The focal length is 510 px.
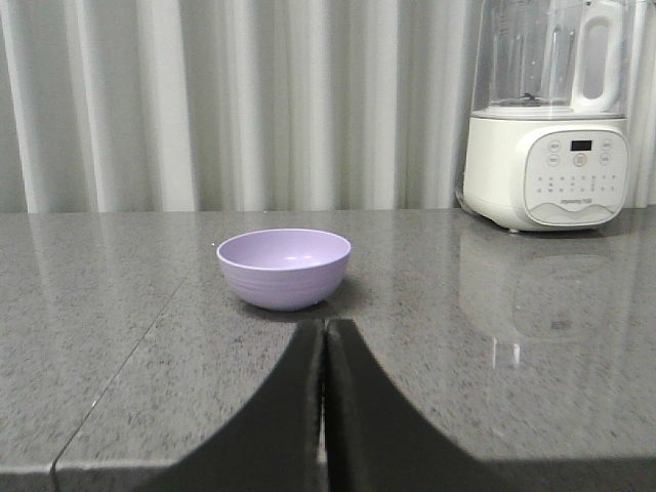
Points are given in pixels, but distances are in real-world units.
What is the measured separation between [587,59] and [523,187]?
20.1 cm

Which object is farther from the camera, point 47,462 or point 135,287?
point 135,287

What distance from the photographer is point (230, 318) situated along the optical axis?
477mm

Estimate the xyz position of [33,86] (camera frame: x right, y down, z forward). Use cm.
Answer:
(-49.9, -24.2, 86.1)

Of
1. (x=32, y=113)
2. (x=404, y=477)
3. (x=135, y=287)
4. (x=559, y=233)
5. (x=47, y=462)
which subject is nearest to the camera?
(x=404, y=477)

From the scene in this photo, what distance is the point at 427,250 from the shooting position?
671 millimetres

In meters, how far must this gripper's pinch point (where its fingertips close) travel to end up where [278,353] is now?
0.304

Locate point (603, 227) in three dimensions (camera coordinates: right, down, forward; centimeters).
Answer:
(41.6, -0.4, 77.5)

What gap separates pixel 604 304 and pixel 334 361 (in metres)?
0.490

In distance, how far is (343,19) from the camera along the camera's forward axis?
84.8 cm

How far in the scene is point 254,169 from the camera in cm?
89.6

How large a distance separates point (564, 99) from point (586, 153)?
10.0 centimetres

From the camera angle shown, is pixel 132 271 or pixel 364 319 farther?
pixel 132 271

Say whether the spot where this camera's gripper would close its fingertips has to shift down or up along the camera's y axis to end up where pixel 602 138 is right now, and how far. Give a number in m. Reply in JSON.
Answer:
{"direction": "up", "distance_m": 0.151}

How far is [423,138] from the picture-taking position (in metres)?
0.929

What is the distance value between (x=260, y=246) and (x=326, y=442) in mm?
451

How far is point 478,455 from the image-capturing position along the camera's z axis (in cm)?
30.0

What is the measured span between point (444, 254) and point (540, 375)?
0.287 metres

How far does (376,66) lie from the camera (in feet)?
2.823

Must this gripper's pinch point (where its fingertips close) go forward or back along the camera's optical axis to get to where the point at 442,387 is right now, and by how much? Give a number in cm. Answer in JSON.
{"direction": "forward", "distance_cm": 24.4}

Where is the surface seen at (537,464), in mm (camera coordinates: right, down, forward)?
(122, 138, 300)

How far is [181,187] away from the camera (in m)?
0.903

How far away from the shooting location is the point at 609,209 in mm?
707

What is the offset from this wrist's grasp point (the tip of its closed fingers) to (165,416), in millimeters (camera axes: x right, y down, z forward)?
(-108, 94, 216)

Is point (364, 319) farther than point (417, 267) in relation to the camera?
No

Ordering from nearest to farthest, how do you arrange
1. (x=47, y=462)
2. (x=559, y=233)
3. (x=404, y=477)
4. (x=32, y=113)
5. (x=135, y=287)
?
(x=404, y=477) → (x=47, y=462) → (x=135, y=287) → (x=559, y=233) → (x=32, y=113)

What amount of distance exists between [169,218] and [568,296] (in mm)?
616
